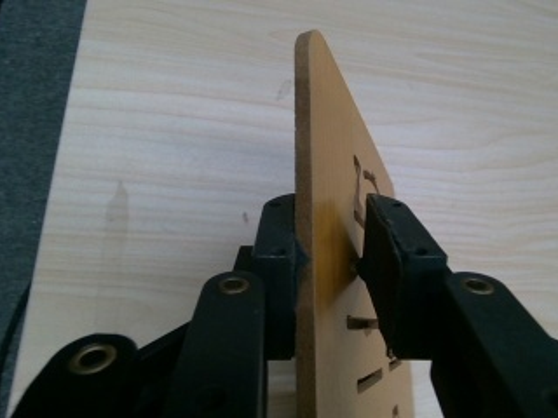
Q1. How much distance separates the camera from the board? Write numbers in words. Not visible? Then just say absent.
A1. Nine centimetres

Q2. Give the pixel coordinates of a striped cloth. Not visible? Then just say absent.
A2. absent

